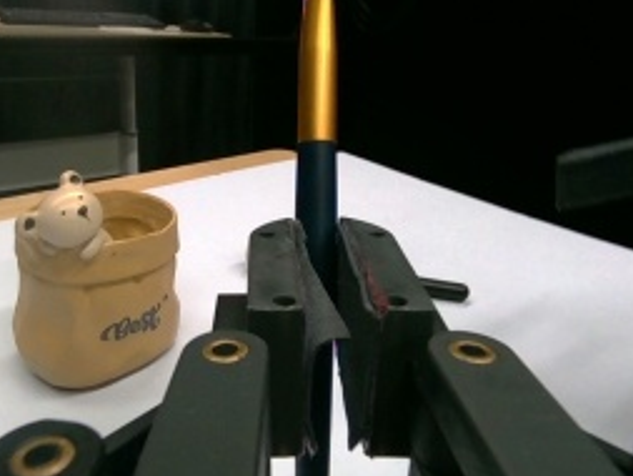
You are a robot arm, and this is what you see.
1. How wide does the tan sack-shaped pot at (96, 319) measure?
around 7.1 centimeters
